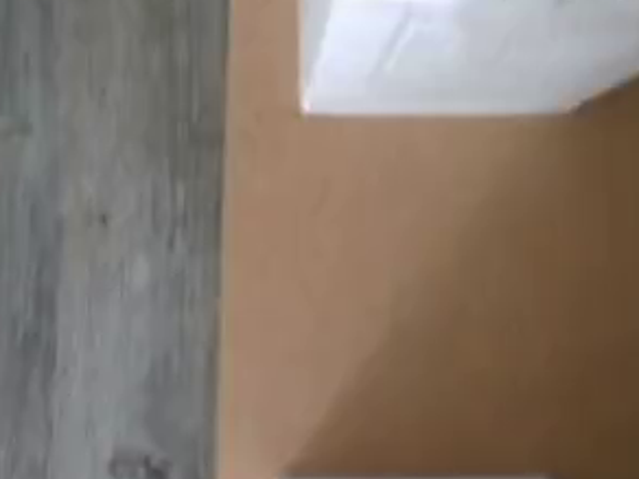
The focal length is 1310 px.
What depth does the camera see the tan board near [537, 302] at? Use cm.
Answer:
32.7cm
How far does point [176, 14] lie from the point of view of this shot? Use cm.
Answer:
39.6cm
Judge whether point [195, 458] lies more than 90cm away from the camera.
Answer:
no
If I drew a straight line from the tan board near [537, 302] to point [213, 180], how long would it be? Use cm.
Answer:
11.4cm
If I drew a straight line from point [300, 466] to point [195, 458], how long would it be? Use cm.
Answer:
7.6cm
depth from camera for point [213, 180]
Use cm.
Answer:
39.5cm
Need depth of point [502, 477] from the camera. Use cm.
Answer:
32.2cm
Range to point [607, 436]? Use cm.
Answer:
32.7cm
